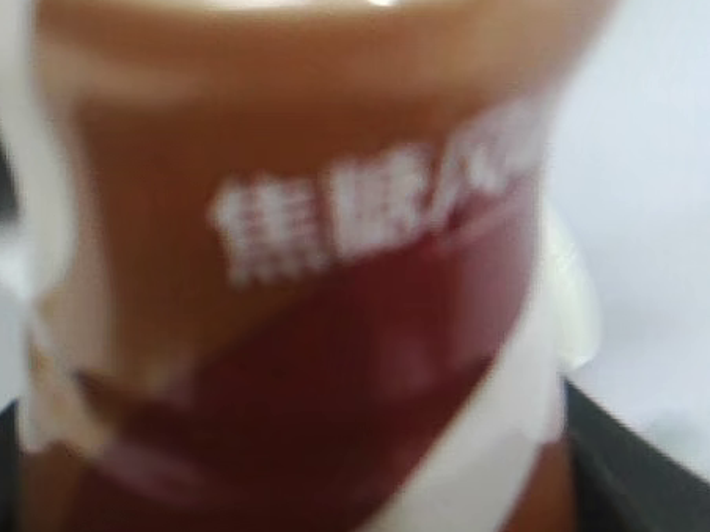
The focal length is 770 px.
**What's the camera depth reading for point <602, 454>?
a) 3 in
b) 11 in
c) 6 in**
a) 3 in

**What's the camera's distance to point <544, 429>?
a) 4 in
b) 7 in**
a) 4 in

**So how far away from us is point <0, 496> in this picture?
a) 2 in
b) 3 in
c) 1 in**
b) 3 in

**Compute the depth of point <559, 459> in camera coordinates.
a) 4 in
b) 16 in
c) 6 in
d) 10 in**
a) 4 in

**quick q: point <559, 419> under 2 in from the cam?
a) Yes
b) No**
b) No

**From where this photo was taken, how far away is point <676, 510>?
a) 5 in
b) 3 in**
b) 3 in

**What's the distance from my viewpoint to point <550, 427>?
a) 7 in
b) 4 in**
b) 4 in

